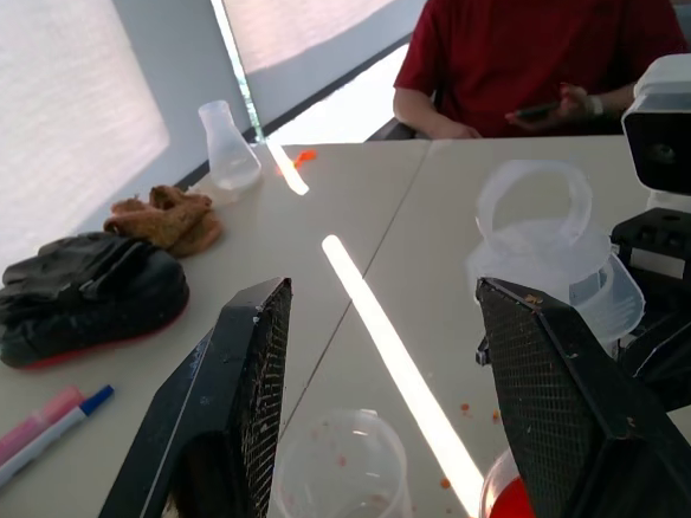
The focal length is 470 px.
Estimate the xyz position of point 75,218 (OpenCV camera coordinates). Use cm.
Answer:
(-49.2, -7.4, 84.0)

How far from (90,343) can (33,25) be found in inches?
22.18

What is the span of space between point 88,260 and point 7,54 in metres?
0.425

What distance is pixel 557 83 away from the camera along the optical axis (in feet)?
3.228

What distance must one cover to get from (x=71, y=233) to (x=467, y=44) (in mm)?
912

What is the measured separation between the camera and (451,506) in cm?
32.5

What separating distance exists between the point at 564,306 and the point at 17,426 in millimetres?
516

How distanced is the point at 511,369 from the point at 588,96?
100.4 cm

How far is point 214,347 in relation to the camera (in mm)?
71

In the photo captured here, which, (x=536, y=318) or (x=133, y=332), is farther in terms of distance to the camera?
(x=133, y=332)

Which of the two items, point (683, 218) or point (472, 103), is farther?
point (472, 103)

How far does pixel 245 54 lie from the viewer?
1.178m

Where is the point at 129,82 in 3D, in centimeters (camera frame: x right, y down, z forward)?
(-42.4, -34.8, 90.6)

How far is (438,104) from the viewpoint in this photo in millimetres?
1171

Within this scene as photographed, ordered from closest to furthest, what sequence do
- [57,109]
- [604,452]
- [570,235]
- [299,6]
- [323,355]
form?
[604,452] < [570,235] < [323,355] < [57,109] < [299,6]

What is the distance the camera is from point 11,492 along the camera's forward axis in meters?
0.396

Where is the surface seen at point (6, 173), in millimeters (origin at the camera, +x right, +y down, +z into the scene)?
(-536, -136, 725)

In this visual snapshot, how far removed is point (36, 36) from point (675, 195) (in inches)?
35.47

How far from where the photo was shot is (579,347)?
0.230ft

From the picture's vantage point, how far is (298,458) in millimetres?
285

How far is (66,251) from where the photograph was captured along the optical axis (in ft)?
1.797

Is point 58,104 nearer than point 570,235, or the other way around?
point 570,235

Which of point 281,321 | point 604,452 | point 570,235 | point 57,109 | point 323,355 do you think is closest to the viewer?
point 604,452
